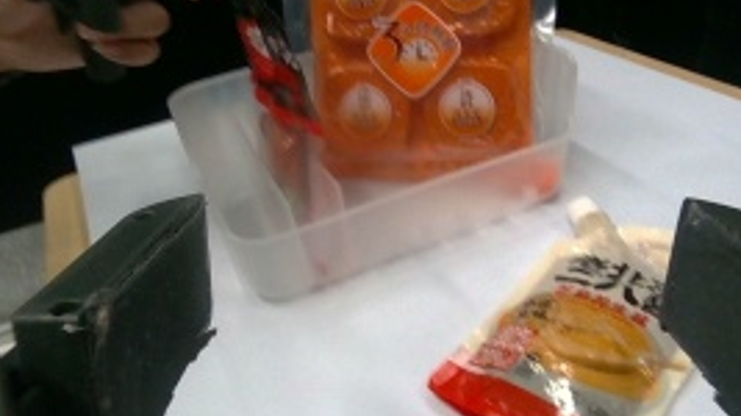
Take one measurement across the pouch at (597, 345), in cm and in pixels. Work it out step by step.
True size ≈ 8.6 cm
Endpoints: (515, 297), (678, 393)
Apparent size = sqrt((678 - 515)^2 + (393 - 297)^2) = 189 px
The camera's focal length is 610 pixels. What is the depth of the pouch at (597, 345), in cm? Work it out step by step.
Depth = focal length * true size / apparent size = 610 * 8.6 / 189 = 27.8 cm
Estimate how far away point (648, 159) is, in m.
0.432
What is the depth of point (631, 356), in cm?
26.9
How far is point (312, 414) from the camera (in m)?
0.282
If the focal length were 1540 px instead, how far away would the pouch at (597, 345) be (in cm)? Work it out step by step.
Depth = focal length * true size / apparent size = 1540 * 8.6 / 189 = 70.1 cm
